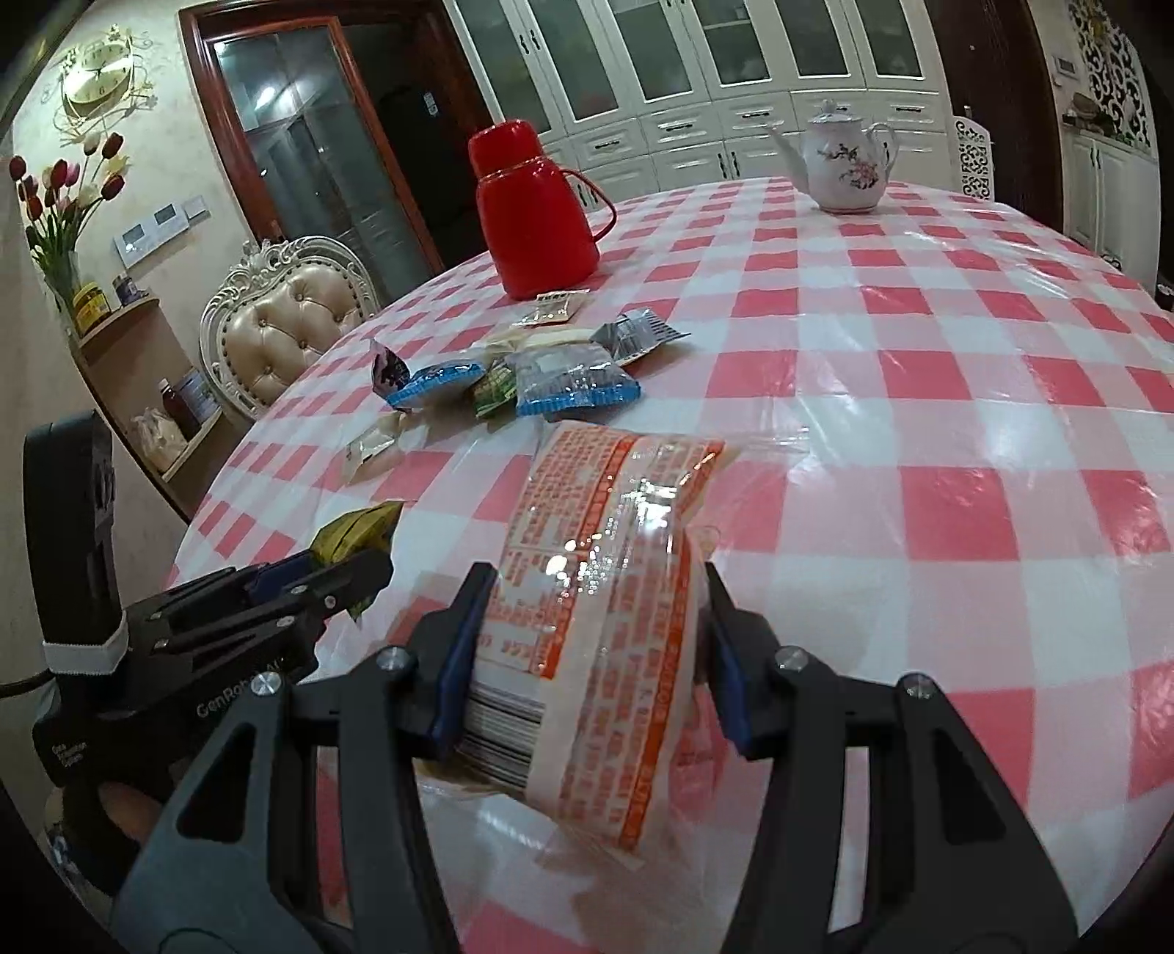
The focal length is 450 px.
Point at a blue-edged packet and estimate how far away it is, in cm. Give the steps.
Location: (560, 376)
Endpoints: (516, 384), (622, 369)
Apparent size = sqrt((622 - 516)^2 + (384 - 369)^2) = 107 px
True size: about 6.9 cm
Depth = focal length * true size / apparent size = 450 * 6.9 / 107 = 29.0 cm
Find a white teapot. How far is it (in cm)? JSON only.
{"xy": [841, 166], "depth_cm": 43.4}
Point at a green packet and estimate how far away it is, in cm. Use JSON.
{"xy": [495, 389], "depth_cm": 33.6}
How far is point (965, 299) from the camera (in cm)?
25.7
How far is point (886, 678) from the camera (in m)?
0.115
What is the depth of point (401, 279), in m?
1.847
